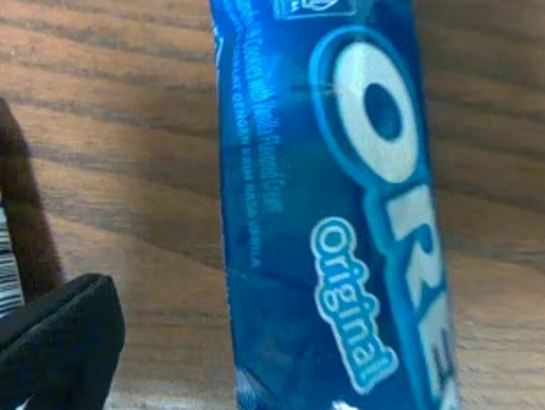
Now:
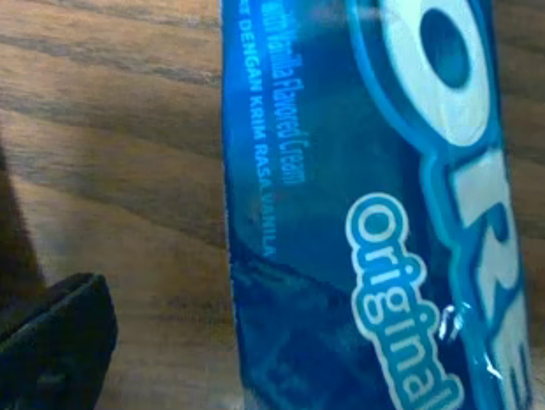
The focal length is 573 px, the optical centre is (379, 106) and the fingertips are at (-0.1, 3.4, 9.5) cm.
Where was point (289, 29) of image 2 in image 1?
[269, 99]
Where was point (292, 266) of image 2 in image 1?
[272, 271]
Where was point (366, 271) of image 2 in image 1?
[326, 273]
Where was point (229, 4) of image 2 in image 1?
[225, 81]
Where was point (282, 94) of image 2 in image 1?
[264, 146]
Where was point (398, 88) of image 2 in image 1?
[347, 142]
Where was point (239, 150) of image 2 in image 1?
[233, 188]
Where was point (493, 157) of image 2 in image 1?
[420, 190]
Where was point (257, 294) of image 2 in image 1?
[246, 291]
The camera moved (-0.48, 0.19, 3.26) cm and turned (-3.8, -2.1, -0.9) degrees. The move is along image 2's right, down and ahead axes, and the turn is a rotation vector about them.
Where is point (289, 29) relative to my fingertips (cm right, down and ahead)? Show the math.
Same point in image 1: (269, 99)
Lens distortion: small
Corrected for the turn = (269, 99) rotated by (3.8, 2.1, 0.9) degrees = (291, 60)
Shift in y = 60 - 29 = 31 px
Pixels from centre = 60 - 106 = -46 px
Depth = (focal length * move down - pixels from centre * move ahead) / shift = (573 * 0.19 - (-46) * 3.26) / 31 = (108.87 - (-149.96)) / 31 = 258.83 / 31 = 8.3 cm
Right of the camera = (x - centre x) * depth / focal length = (289 - 379) * 8.3 / 573 = -1.3 cm
Down from the camera = (y - centre y) * depth / focal length = (29 - 106) * 8.3 / 573 = -1.1 cm
From the fingertips = (right, down, depth) - fingertips = (-1.3, -1.1, 8.3) - (-0.1, 3.4, 9.5) = (-1.2, -4.5, -1.2) cm
If I closed now, would that point be between the fingertips? no
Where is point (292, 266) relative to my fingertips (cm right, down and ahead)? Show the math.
Same point in image 1: (272, 271)
Lens distortion: small
Corrected for the turn = (272, 271) rotated by (3.8, 2.1, 0.9) degrees = (293, 228)
Shift in y = 228 - 266 = -38 px
Pixels from centre = 228 - 106 = 122 px
Depth = (focal length * move down - pixels from centre * move ahead) / shift = (573 * 0.19 - 122 * 3.26) / (-38) = (108.87 - 397.72) / (-38) = -288.85 / (-38) = 7.6 cm
Right of the camera = (x - centre x) * depth / focal length = (292 - 379) * 7.6 / 573 = -1.2 cm
Down from the camera = (y - centre y) * depth / focal length = (266 - 106) * 7.6 / 573 = 2.1 cm
From the fingertips = (right, down, depth) - fingertips = (-1.2, 2.1, 7.6) - (-0.1, 3.4, 9.5) = (-1.1, -1.3, -1.9) cm
If I closed now, would that point be between the fingertips? no
